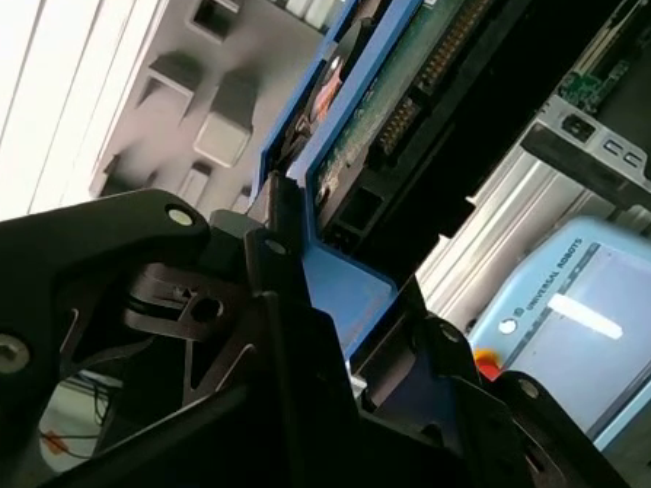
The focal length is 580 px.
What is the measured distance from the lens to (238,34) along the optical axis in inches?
17.79

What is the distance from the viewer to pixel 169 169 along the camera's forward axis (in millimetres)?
493

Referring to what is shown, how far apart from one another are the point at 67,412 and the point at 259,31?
1.362m

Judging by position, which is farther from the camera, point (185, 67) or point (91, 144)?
point (91, 144)

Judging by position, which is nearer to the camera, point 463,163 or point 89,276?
point 89,276

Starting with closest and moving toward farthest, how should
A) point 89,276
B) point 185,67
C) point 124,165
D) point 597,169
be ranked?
point 89,276
point 597,169
point 185,67
point 124,165

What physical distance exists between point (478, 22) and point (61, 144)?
45.3 centimetres

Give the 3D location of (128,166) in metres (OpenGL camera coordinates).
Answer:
(-0.169, 0.066, -0.490)

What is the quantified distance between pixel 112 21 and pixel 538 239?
41.8cm

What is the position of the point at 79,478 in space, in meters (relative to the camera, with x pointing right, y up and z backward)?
(-0.027, -0.026, -0.060)

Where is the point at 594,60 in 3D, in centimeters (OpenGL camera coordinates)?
(20.8, 14.2, -46.7)

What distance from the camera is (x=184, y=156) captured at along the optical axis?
48.8 centimetres

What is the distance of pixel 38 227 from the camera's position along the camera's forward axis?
0.087 m

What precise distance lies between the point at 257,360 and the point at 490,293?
52.4cm

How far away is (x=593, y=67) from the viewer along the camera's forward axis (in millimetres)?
471

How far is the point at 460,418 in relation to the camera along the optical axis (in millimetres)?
96

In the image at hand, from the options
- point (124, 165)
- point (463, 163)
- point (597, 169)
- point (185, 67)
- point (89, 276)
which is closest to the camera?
point (89, 276)

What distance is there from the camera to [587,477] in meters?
0.104

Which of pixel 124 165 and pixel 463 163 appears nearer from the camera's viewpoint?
pixel 463 163

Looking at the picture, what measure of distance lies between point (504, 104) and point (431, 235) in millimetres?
32

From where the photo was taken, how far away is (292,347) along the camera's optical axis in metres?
0.087

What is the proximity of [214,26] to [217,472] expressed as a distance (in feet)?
1.334

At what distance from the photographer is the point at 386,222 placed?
13.5 cm
